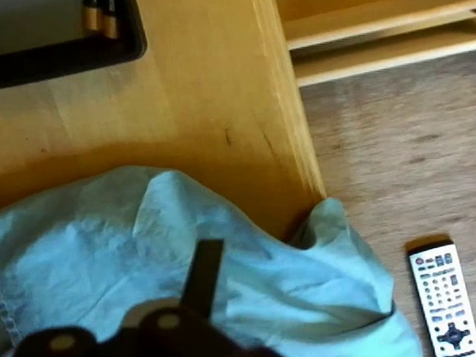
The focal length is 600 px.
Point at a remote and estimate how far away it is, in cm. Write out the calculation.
Position in the image: (447, 313)
Edges: (425, 319), (471, 307)
Size in the image = sqrt((471 - 425)**2 + (319 - 307)**2) = 48 px
Physical size ~ 5.3 cm
Distance = focal length * physical size / size in the image = 600 * 5.3 / 48 = 66.2 cm
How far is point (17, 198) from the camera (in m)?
0.508
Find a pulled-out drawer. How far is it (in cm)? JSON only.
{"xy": [429, 130], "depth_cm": 60.2}
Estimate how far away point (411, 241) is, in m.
0.653
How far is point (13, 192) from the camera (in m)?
0.506
